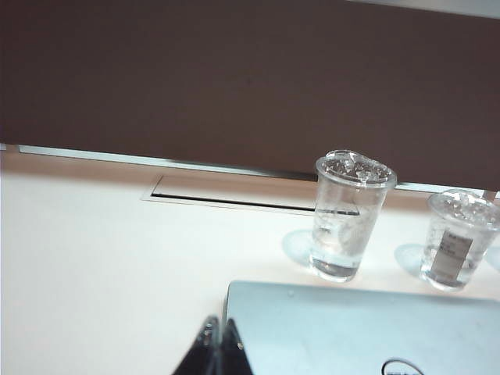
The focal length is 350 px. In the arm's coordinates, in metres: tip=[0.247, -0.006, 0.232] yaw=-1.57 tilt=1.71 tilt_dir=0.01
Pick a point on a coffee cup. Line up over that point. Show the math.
Coffee cup: at (351, 215)
Spot straight below the gripper: below the image
Offset right in the image ≈ 0.126 m
Offset up in the image ≈ 0.301 m
Image right, in the arm's axes = (cos(yaw), sin(yaw)) = (cos(-1.57), sin(-1.57)) = (0.001, -1.000)
Image up, in the arm's axes = (-sin(yaw), cos(yaw)) = (1.000, 0.001)
Move = offset right × image right + offset up × image up = 0.126 × (0.001, -1.000) + 0.301 × (1.000, 0.001) = (0.301, -0.126) m
New position = tip + move = (0.247, -0.006) + (0.301, -0.126) = (0.548, -0.132) m
Distance to move = √(0.301² + (-0.126)²) = 0.326 m
Lined up to begin with (within 0.02 m)? 0.326 ≥ 0.02, so no
